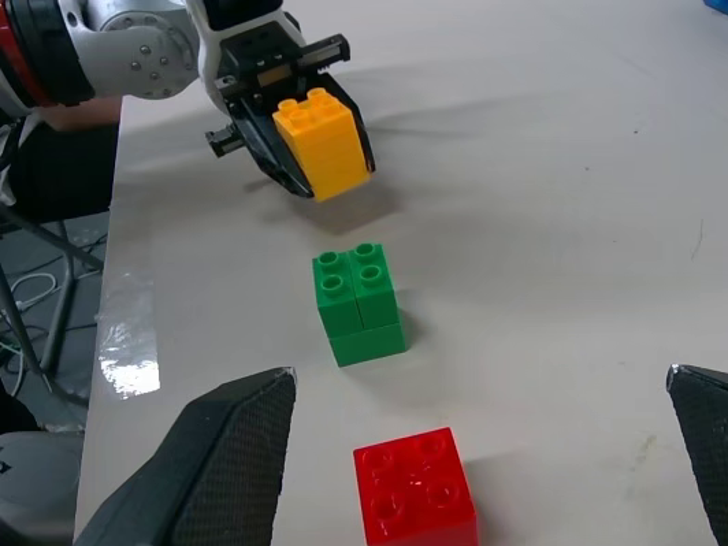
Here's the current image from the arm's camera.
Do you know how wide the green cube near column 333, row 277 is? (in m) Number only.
0.014
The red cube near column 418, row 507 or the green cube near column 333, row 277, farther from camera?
green cube
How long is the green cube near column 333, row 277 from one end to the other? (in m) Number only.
0.035
